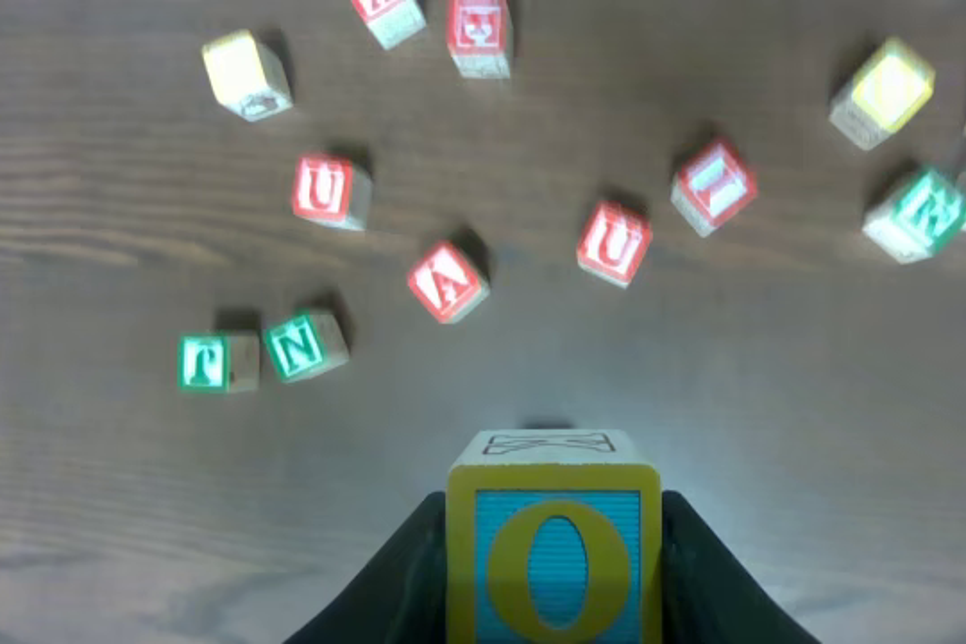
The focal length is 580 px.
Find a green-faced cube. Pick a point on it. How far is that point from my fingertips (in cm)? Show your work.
Where the fingertips would meet: at (537, 528), depth ≈ 9.5 cm
Green-faced cube: at (306, 340), depth ≈ 31.2 cm
Ahead = object depth - fingertip depth = 31.2 - 9.5 = 21.7 cm
Right of the fingertips ≈ -12.6 cm
Down from the fingertips ≈ -2.4 cm
Straight-line distance = √(ahead² + right² + down²) = √(21.7² + (-12.6)² + (-2.4)²) = 25.2 cm
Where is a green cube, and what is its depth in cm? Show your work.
Pixel: (219, 356)
Edges: (219, 335), (219, 392)
Size in the image = 392 - 335 = 57 px
Physical size ≈ 3.1 cm
Depth = focal length × physical size / size in the image = 580 × 3.1 / 57 = 31.5 cm
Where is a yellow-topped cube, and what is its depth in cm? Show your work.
Pixel: (886, 92)
Edges: (857, 72), (907, 118)
Size in the image = √((907 - 857)² + (118 - 72)²) = 68 px
Physical size ≈ 3.3 cm
Depth = focal length × physical size / size in the image = 580 × 3.3 / 68 = 28.1 cm
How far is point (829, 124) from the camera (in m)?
0.32
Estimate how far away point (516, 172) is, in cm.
33.1
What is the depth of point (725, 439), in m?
0.32
